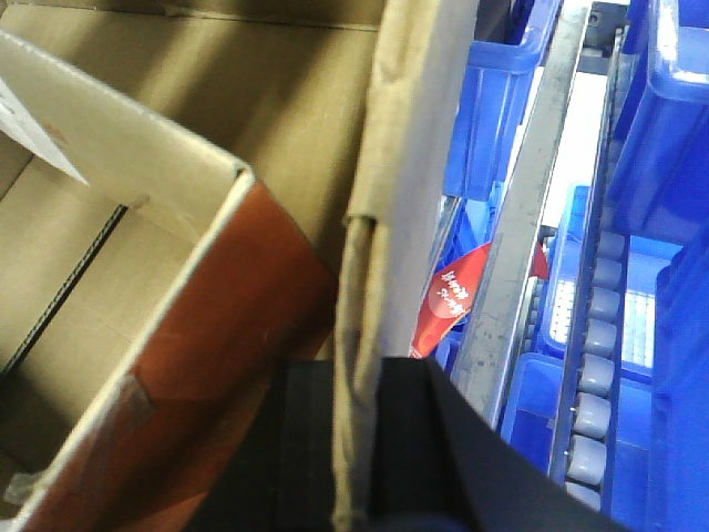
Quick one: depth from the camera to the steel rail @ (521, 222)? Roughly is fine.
0.47 m
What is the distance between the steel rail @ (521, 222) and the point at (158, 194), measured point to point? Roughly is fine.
0.33 m
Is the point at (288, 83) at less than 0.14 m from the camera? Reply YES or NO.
NO
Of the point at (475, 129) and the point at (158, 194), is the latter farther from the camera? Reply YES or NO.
NO
